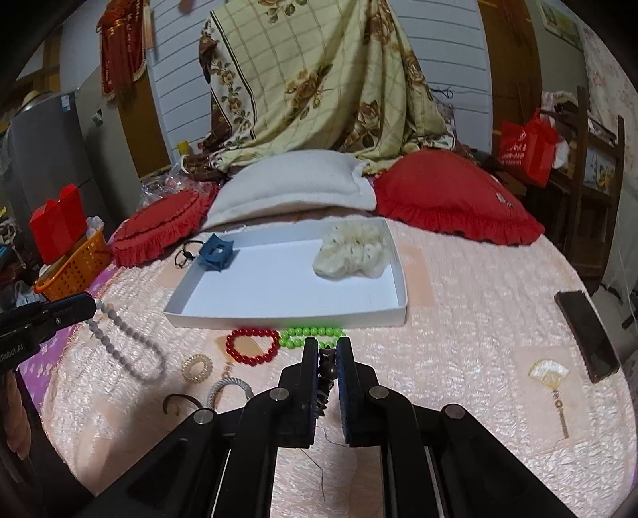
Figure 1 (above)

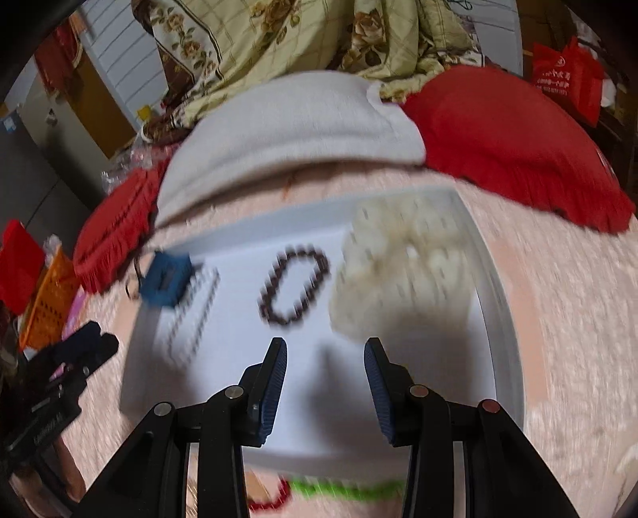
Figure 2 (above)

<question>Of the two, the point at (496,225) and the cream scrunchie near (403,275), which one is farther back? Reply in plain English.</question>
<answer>In this photo, of the point at (496,225) and the cream scrunchie near (403,275), the more distant one is the point at (496,225).</answer>
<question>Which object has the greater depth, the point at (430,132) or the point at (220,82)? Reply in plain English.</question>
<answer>Between the point at (430,132) and the point at (220,82), the greater distance from the camera belongs to the point at (220,82).</answer>
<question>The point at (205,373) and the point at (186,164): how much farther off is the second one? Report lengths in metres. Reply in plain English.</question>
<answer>The camera's distance to the point at (186,164) is greater than its distance to the point at (205,373) by 0.093 meters.</answer>
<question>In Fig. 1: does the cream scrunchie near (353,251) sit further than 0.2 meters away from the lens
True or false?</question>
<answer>True.</answer>
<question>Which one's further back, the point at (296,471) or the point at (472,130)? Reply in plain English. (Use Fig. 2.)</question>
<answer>Of the two, the point at (296,471) and the point at (472,130), the farther is the point at (472,130).</answer>
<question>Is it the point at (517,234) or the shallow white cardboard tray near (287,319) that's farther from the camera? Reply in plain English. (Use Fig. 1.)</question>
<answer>Out of the point at (517,234) and the shallow white cardboard tray near (287,319), the one further from the camera is the point at (517,234).</answer>
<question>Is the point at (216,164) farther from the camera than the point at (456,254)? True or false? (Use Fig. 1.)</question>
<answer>True.</answer>
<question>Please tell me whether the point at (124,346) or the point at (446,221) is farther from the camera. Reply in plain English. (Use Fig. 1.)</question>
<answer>Between the point at (124,346) and the point at (446,221), the object deeper in the scene is the point at (446,221).</answer>
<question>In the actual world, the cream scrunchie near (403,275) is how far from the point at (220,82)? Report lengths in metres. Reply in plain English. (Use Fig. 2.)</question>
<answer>Taking depth into account, the cream scrunchie near (403,275) and the point at (220,82) are 0.872 meters apart.</answer>
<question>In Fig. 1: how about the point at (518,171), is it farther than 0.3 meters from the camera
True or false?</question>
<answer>True.</answer>
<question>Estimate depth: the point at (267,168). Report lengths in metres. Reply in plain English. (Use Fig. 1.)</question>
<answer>The distance between the lens and the point at (267,168) is 0.533 meters.</answer>
